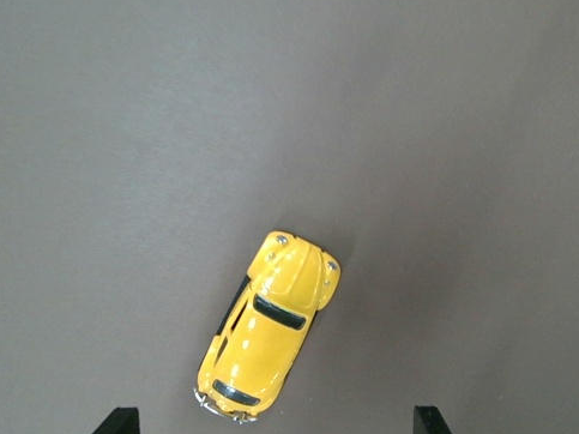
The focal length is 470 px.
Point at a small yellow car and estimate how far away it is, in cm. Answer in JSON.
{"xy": [288, 285], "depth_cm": 24.2}
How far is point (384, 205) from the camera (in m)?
0.267
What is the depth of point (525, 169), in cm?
27.1
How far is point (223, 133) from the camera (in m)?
0.255
